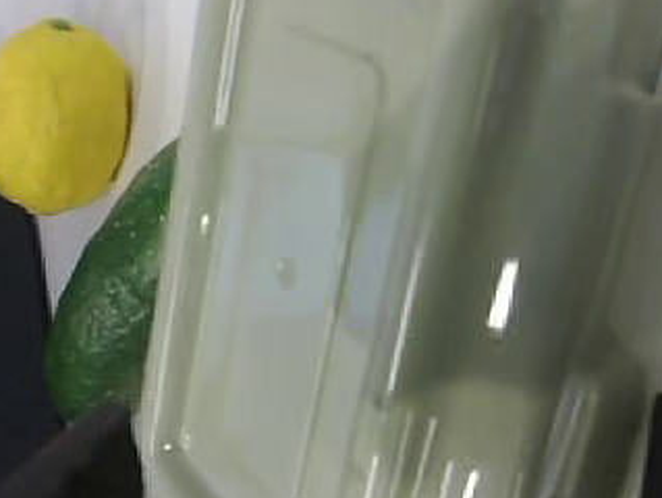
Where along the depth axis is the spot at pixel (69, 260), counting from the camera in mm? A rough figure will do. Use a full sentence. The depth of the spot at pixel (69, 260) is 415 mm.
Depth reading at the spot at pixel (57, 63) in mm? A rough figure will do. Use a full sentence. The range from the camera to the spot at pixel (57, 63) is 334 mm.
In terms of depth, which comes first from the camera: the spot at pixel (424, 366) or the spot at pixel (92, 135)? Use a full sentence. Of the spot at pixel (424, 366) and the spot at pixel (92, 135), the one in front from the camera's view is the spot at pixel (424, 366).
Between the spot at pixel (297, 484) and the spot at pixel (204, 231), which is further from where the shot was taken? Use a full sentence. Between the spot at pixel (204, 231) and the spot at pixel (297, 484), the greater distance from the camera belongs to the spot at pixel (204, 231).
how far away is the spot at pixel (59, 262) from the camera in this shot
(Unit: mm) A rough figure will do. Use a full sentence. Seen from the camera, the spot at pixel (59, 262) lies at a depth of 425 mm.
